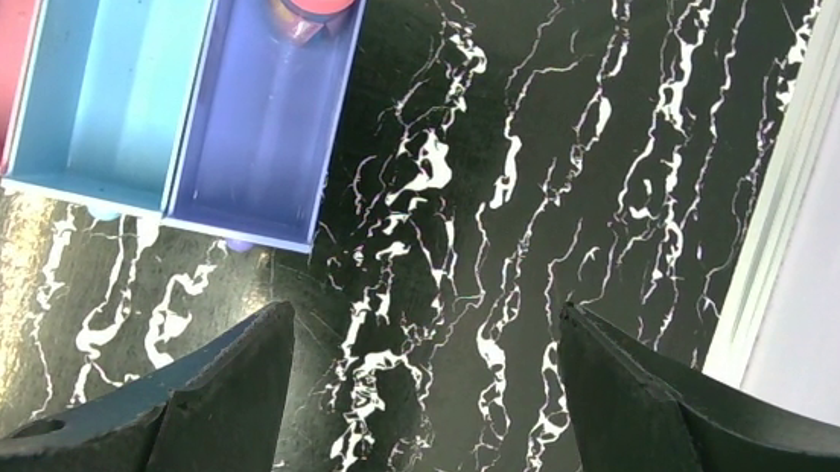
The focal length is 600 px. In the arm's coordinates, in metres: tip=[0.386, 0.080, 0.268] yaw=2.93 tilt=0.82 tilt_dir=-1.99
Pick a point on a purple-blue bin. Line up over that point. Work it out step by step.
Purple-blue bin: at (265, 105)
Where the gripper would land: (343, 243)
Error right in the picture ≈ -0.048 m
Error up in the picture ≈ 0.088 m
Picture right, in the arm's axes = (cos(yaw), sin(yaw)) = (cos(2.93), sin(2.93)) = (-0.978, 0.210)
Picture up, in the arm's axes = (-sin(yaw), cos(yaw)) = (-0.210, -0.978)
Move = error right × picture right + error up × picture up = -0.048 × (-0.978, 0.210) + 0.088 × (-0.210, -0.978) = (0.028, -0.096) m
Target = tip + move = (0.386, 0.080) + (0.028, -0.096) = (0.414, -0.016) m
Distance to move = √(0.028² + (-0.096)²) = 0.100 m
Lined up to begin with (within 0.02 m)? 0.100 ≥ 0.02, so no
